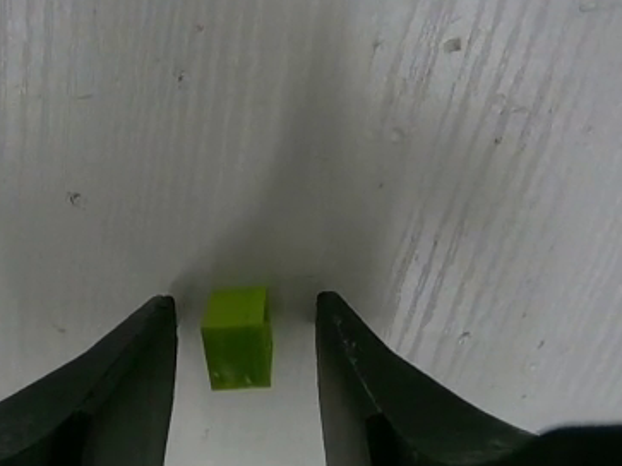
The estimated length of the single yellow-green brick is two centimetres.
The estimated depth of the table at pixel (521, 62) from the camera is thirteen centimetres.
